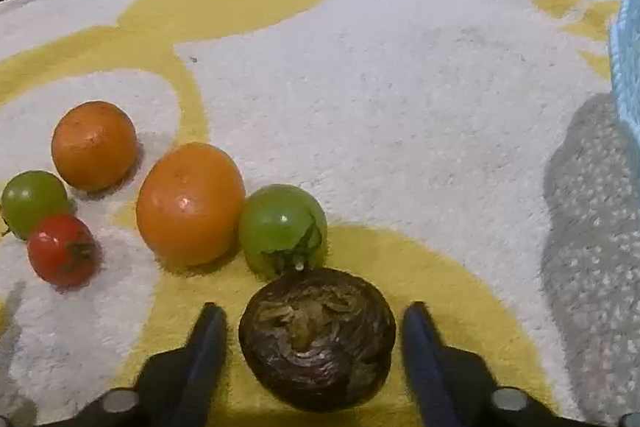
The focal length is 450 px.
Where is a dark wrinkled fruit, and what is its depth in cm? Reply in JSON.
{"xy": [317, 335], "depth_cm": 10.6}
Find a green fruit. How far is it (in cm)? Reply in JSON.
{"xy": [35, 195], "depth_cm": 15.5}
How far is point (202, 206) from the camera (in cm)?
13.6
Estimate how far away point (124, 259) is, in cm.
15.6
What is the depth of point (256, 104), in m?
0.199
